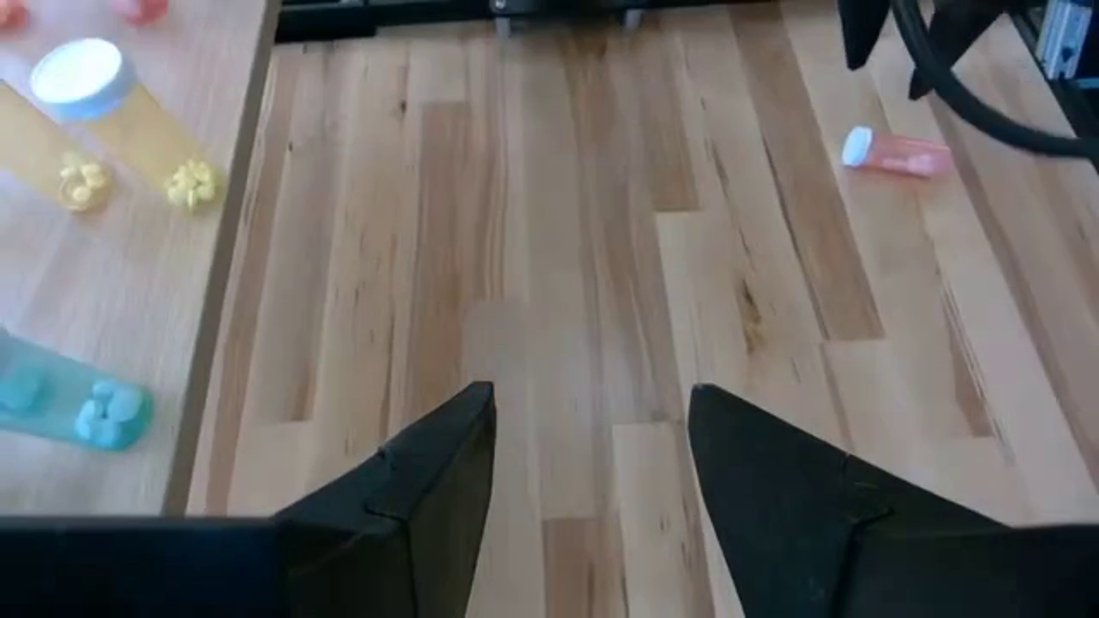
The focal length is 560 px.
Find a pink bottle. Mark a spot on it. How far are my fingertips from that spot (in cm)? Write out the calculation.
Where the fingertips would meet: at (604, 410), depth ≈ 11.0 cm
Pink bottle: at (880, 151), depth ≈ 37.8 cm
Ahead = object depth - fingertip depth = 37.8 - 11.0 = 26.8 cm
Right of the fingertips ≈ 21.4 cm
Down from the fingertips ≈ -13.0 cm
Straight-line distance = √(ahead² + right² + down²) = √(26.8² + 21.4² + (-13.0)²) = 36.7 cm
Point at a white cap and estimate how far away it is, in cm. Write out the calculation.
Pixel: (81, 78)
Edge pixels: (51, 111), (115, 47)
Span in the image = √((115 - 51)² + (111 - 47)²) = 91 px
True span ≈ 2.7 cm
Depth = focal length · true span / span in the image = 560 · 2.7 / 91 = 16.6 cm
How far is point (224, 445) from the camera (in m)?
0.32
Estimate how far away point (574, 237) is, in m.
0.37
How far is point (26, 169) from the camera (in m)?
0.21
